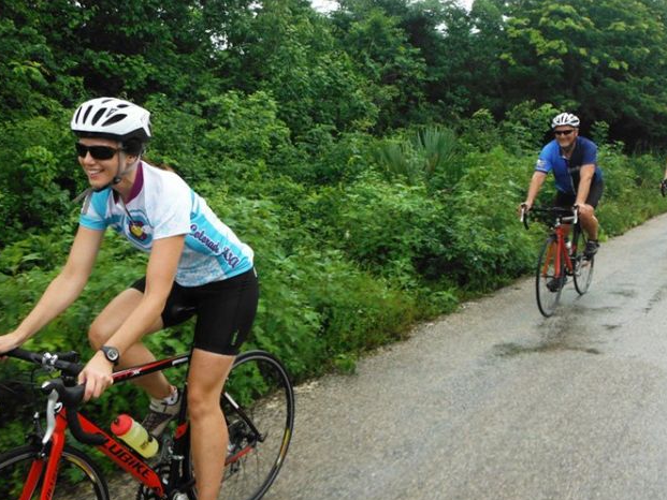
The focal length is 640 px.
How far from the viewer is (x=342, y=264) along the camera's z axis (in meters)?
6.89

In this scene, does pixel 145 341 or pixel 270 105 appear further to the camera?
pixel 270 105

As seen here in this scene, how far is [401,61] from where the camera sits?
66.8 feet

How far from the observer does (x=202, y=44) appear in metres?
14.5

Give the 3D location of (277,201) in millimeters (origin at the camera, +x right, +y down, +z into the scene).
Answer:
(-769, -670, 8852)

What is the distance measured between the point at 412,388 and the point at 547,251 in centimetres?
317

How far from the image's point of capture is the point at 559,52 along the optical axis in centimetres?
2112

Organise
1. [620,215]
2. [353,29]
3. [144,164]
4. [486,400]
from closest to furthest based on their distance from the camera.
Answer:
[144,164]
[486,400]
[620,215]
[353,29]

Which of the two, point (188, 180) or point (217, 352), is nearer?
point (217, 352)

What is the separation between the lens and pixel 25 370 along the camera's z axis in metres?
3.33

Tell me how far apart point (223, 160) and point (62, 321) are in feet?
20.1

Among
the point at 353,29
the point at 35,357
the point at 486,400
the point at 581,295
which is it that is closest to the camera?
the point at 35,357

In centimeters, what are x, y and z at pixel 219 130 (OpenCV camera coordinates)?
(-180, -189, 1021)

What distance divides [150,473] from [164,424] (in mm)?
305

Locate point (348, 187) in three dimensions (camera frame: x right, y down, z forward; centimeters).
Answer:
(21, -90, 927)

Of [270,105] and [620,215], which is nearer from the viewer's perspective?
[270,105]

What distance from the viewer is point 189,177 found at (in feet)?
28.5

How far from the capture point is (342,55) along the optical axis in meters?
17.3

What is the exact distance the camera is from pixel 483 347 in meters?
6.15

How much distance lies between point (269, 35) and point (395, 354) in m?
10.8

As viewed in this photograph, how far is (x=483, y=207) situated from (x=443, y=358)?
12.4 feet

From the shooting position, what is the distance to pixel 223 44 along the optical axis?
14.9 meters

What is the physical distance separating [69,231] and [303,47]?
441 inches
